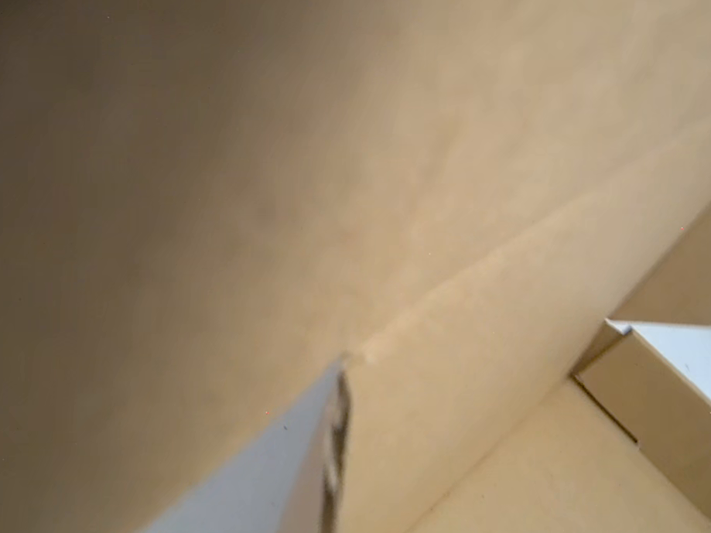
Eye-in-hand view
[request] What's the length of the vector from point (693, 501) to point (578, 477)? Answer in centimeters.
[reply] Roughly 7.0 cm.
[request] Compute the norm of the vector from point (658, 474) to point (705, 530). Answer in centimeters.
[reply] I'd say 3.2 cm.
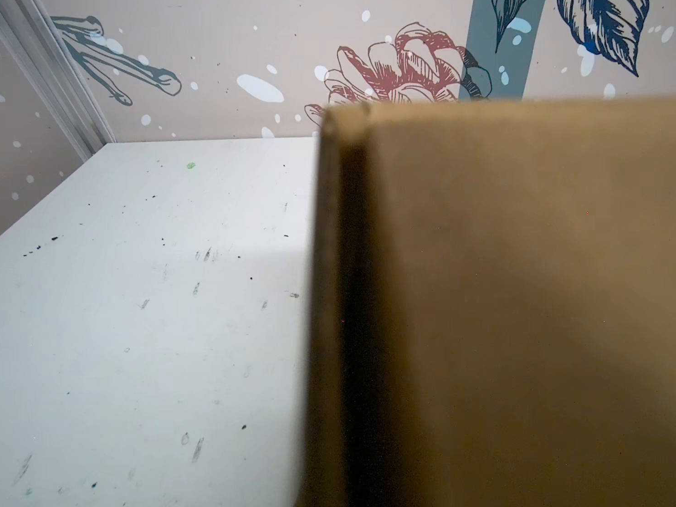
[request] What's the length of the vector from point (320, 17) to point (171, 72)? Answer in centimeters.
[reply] Roughly 22.0 cm.
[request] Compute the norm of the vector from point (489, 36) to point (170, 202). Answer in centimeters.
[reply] I'd say 42.9 cm.
